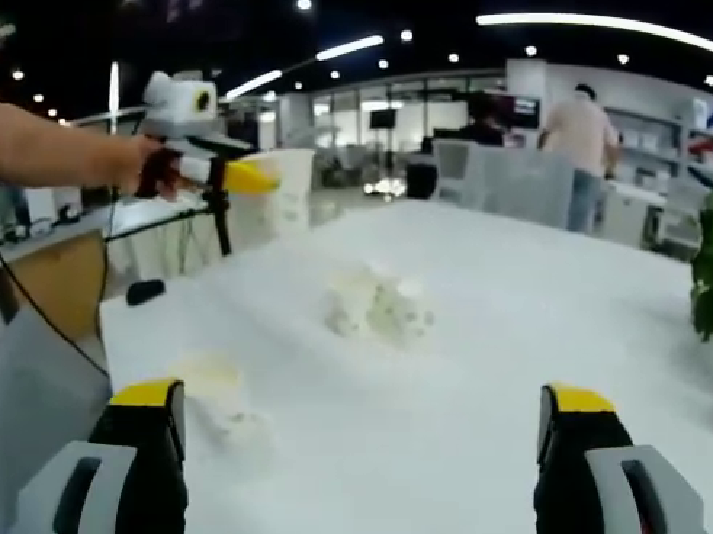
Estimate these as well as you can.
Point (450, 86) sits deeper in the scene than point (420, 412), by 459.0 cm.
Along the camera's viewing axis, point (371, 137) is 556.4 cm out.
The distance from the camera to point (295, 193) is 28.1 cm.
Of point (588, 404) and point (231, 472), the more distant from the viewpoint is point (231, 472).
